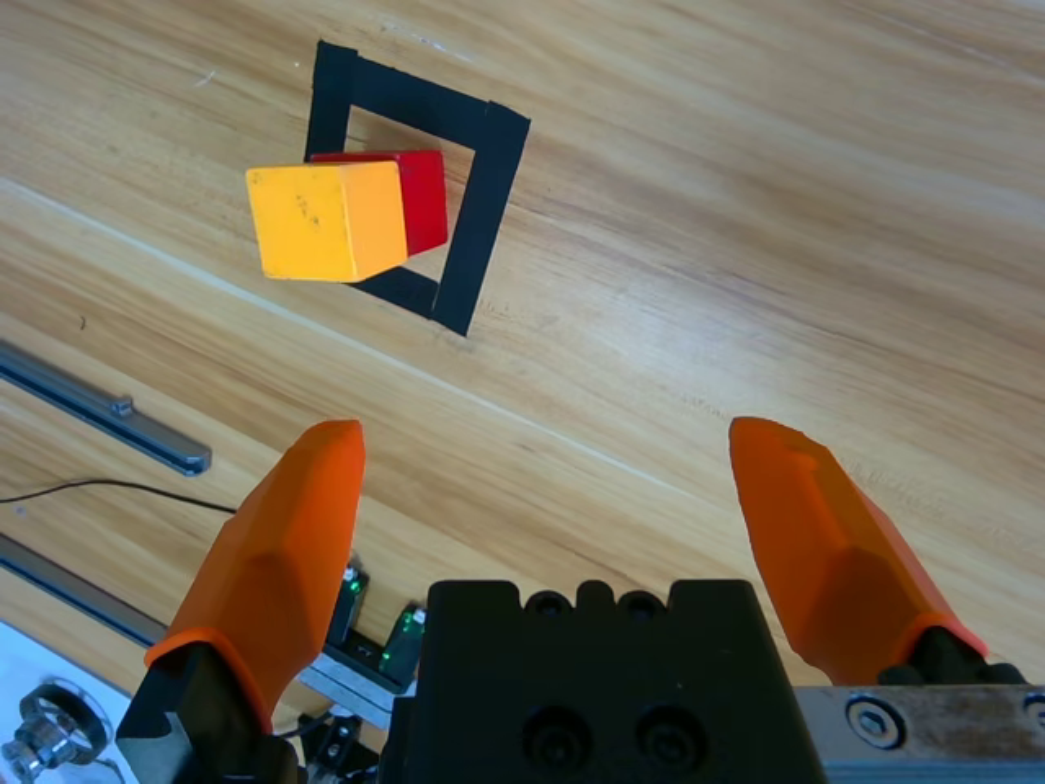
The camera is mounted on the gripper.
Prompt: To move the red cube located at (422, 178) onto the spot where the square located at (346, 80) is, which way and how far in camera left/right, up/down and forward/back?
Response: 36 millimetres to the left, then 50 millimetres up, then 18 millimetres forward

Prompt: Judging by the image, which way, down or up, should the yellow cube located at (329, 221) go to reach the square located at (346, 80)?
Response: Up

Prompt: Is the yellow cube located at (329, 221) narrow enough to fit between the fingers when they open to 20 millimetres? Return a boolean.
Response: False

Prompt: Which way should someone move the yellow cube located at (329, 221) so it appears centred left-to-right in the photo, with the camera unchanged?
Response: Right

